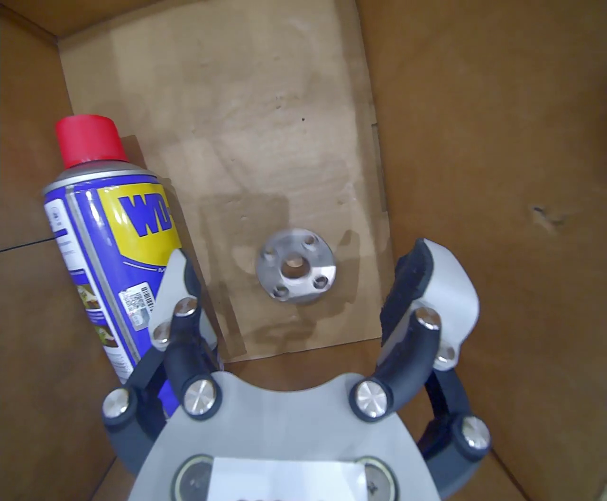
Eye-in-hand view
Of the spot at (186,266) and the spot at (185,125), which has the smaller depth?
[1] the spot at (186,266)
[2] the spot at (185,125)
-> 1
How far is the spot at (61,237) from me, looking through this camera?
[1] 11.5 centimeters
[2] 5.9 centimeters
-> 1
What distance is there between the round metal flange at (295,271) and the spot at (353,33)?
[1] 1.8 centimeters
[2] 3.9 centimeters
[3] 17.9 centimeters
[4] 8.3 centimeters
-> 3
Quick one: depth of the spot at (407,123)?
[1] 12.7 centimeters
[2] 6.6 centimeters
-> 1
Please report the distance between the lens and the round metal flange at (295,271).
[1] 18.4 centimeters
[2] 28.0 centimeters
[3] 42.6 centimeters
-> 1
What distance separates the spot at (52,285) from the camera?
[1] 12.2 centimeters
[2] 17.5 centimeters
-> 1
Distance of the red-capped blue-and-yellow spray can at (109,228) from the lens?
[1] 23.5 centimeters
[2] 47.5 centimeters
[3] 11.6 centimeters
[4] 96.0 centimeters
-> 3
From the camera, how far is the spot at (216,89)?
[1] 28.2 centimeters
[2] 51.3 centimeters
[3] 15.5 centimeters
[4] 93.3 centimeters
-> 3
